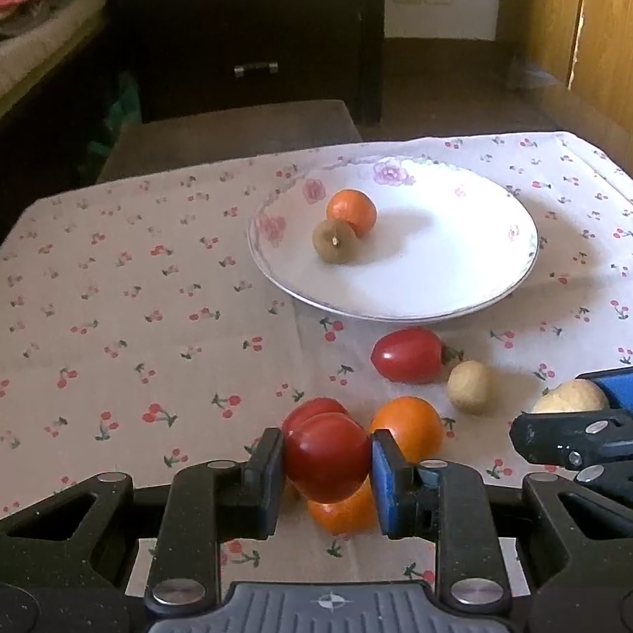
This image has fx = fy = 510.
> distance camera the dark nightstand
0.88 meters
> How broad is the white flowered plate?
0.18 meters
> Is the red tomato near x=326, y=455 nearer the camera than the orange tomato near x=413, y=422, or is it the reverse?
the red tomato
